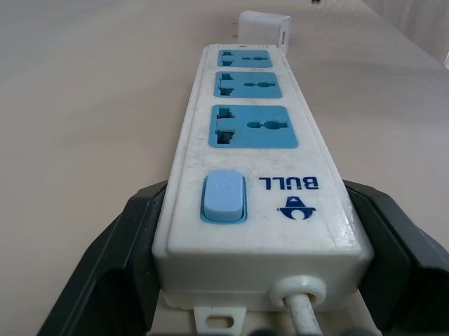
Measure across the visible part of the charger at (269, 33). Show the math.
True size ≈ 4.9 cm
Endpoints: (238, 29), (288, 36)
Size in pixels = √((288 - 238)² + (36 - 29)²) = 50 px
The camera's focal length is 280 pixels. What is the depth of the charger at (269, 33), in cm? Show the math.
Depth = focal length · true size / size in pixels = 280 · 4.9 / 50 = 27.4 cm
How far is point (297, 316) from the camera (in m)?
0.070
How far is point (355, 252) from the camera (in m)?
0.067
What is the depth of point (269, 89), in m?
0.139
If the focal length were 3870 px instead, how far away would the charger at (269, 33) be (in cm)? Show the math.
Depth = focal length · true size / size in pixels = 3870 · 4.9 / 50 = 379.3 cm
